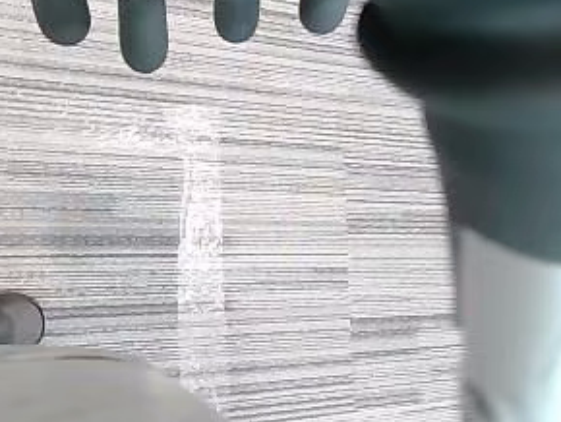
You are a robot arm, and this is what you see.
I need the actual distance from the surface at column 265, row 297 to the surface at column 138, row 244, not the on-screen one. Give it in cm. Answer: 15 cm
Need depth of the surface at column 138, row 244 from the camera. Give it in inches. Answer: 22 in
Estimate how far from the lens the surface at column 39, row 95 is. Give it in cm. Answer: 51 cm
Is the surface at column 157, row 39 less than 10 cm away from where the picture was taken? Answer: no
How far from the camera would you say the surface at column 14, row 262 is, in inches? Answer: 20 in
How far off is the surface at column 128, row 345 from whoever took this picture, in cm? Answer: 56 cm
